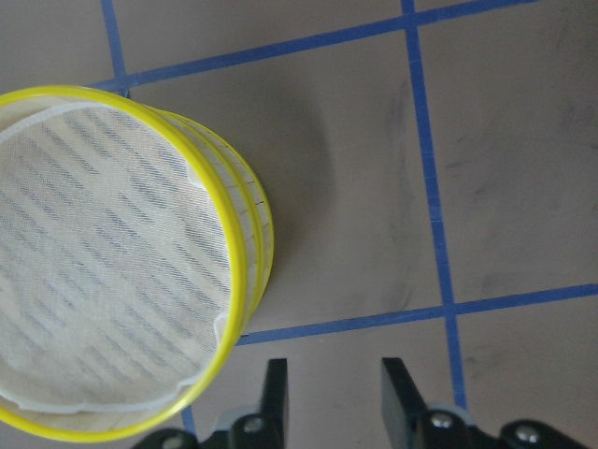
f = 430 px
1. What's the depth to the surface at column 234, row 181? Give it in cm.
28.5 centimetres
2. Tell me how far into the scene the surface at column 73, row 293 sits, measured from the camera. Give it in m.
0.298 metres
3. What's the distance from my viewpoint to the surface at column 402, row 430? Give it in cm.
12.2 centimetres
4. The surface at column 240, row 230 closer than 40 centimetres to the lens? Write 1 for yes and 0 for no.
1
